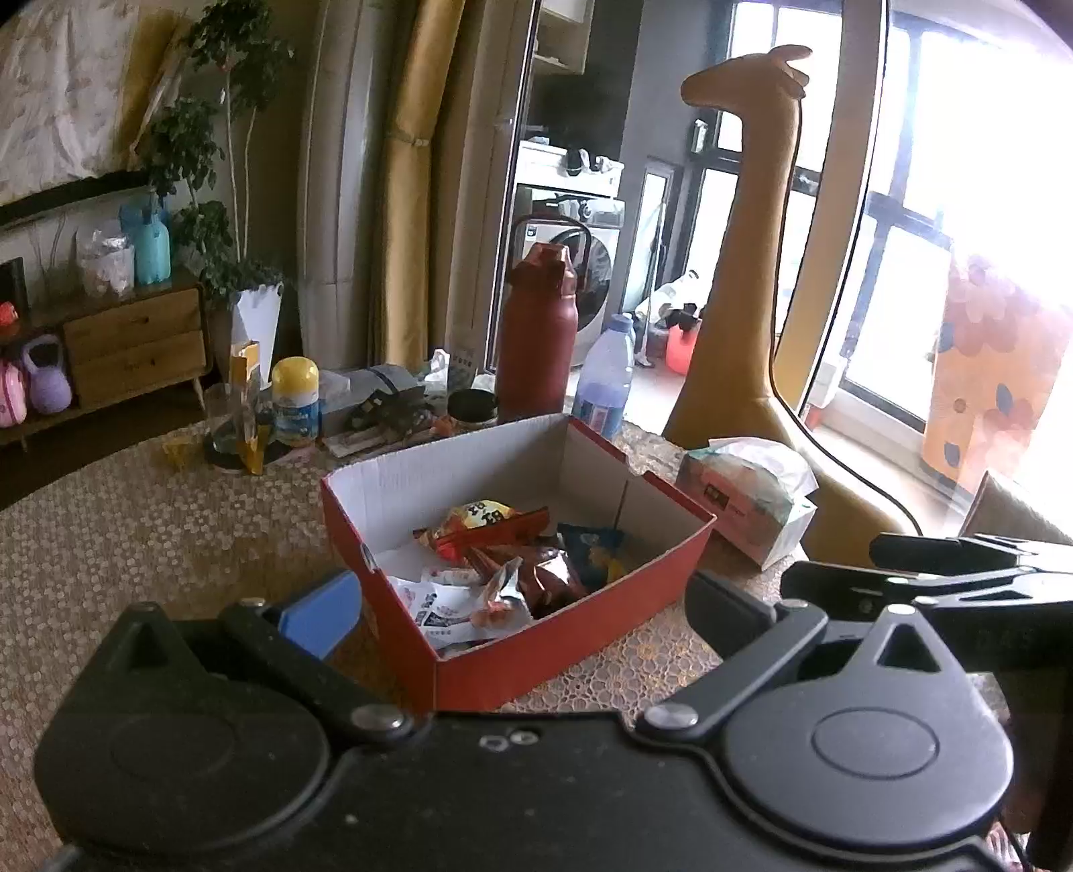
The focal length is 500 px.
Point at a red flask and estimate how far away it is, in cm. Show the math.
Location: (538, 328)
Edge pixels: (500, 330), (574, 337)
Span in pixels = √((574 − 500)² + (337 − 330)²) = 74 px
Physical span ≈ 9.5 cm
Distance = focal length × physical span / span in pixels = 500 × 9.5 / 74 = 64.2 cm
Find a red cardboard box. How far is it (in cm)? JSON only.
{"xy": [549, 461], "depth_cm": 55.8}
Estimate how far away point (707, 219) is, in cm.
249.2
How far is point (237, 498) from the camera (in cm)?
50.5
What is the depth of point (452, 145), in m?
1.414
